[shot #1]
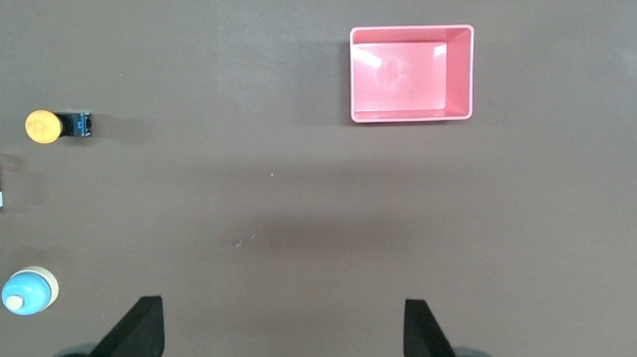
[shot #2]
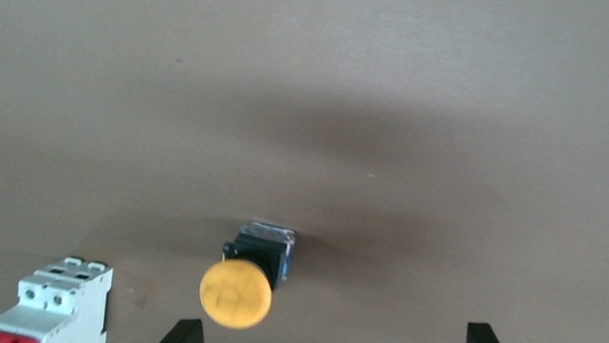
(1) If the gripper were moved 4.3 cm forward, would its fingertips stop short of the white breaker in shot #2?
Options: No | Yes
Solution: Yes
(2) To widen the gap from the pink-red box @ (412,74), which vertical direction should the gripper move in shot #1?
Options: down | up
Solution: down
